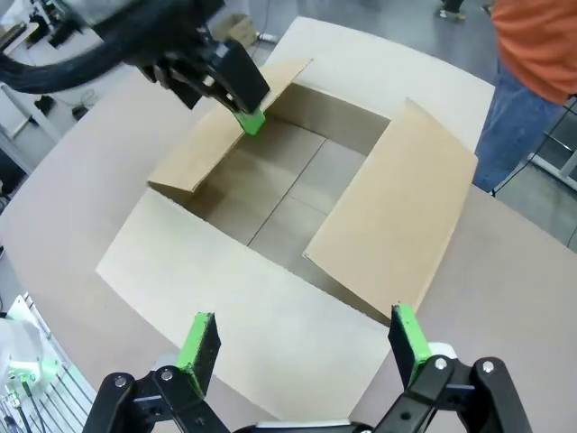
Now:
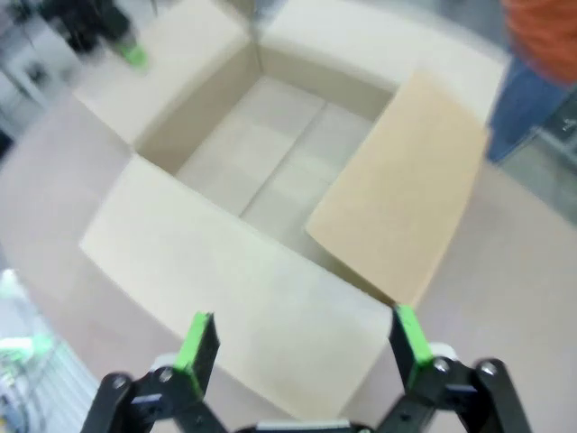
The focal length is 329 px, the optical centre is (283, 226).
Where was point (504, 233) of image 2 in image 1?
[495, 254]
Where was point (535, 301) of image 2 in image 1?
[527, 317]
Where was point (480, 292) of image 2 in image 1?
[474, 311]
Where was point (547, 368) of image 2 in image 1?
[543, 379]
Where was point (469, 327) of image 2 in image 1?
[464, 344]
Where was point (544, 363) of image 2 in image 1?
[540, 374]
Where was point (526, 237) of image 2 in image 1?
[517, 257]
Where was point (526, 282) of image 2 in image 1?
[519, 300]
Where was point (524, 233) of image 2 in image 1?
[514, 253]
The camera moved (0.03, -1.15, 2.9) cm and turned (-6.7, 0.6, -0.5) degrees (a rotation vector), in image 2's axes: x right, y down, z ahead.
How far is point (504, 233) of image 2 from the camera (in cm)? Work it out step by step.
In image 1: (495, 254)
Lens distortion: too large to triangulate
Depth ≈ 33.6 cm
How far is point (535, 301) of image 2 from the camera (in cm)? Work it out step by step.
In image 1: (527, 317)
Lens distortion: too large to triangulate
Depth ≈ 30.0 cm
